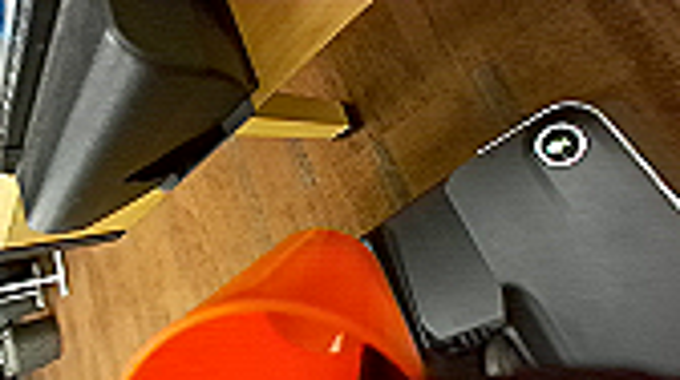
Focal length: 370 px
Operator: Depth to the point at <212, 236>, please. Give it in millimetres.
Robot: 1689
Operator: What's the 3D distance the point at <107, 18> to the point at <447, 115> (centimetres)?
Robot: 80
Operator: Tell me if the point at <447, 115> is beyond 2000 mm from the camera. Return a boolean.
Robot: false
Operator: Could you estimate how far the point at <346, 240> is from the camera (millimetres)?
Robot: 154
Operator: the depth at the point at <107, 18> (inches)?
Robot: 5
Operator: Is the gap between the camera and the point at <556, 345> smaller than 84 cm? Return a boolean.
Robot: true
